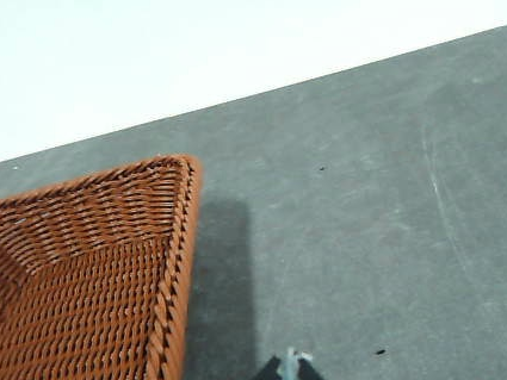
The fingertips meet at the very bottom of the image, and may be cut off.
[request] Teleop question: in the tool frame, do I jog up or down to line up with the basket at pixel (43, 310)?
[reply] The gripper should go down.
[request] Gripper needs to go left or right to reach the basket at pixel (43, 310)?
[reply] Left!
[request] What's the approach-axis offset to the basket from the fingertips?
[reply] Estimated 219 mm.
